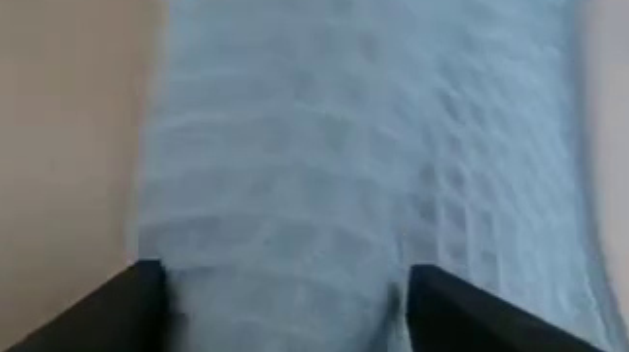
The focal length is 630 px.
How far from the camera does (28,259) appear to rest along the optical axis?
108 mm

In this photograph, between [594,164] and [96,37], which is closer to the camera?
[96,37]

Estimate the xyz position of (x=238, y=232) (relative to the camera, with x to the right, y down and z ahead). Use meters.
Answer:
(-0.013, 0.010, 0.107)

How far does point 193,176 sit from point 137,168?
0.048 ft

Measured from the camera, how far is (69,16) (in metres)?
0.118

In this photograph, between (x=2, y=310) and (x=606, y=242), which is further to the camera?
(x=606, y=242)

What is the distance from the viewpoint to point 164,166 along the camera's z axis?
0.372 feet

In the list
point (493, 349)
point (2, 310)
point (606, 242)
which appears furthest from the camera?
point (606, 242)

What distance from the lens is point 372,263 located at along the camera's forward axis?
113 mm

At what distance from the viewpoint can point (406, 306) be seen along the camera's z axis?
118 millimetres

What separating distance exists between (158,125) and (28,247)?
0.033m

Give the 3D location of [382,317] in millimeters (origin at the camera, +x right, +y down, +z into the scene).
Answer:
(12, 25, 113)

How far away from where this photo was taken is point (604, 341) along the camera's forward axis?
0.153 meters

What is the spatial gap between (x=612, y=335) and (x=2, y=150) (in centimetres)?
14.0

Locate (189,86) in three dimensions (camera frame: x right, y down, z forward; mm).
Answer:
(-24, -17, 117)

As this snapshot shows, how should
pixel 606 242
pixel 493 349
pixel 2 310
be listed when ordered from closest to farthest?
pixel 493 349 < pixel 2 310 < pixel 606 242

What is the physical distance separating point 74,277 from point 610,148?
0.432 feet

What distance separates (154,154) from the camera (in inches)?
4.56

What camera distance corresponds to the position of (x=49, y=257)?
0.359 feet

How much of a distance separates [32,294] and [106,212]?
20 millimetres

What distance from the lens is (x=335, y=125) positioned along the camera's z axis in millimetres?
118

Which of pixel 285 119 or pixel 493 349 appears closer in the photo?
pixel 493 349

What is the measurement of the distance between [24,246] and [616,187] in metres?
0.139
